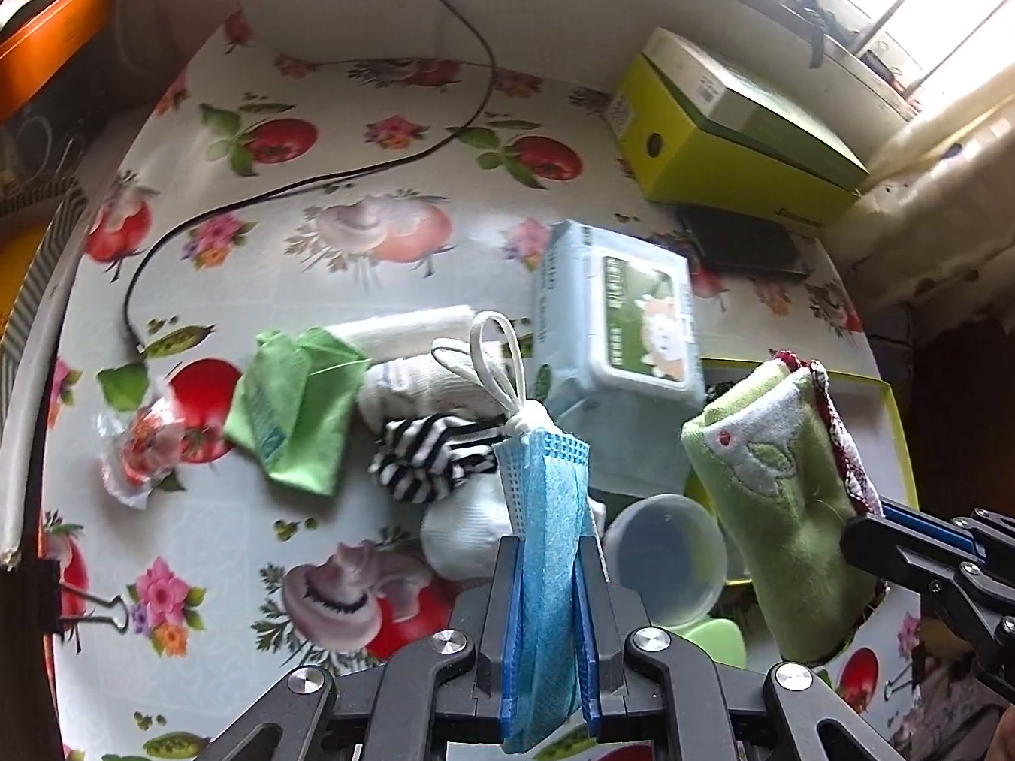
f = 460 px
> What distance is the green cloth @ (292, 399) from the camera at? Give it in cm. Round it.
The camera is 22 cm from the green cloth @ (292, 399).
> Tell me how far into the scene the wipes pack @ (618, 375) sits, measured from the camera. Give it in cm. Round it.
I'd estimate 24 cm.
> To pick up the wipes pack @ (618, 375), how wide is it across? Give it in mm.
99 mm
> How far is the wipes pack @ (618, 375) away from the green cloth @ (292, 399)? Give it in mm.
Roughly 175 mm.
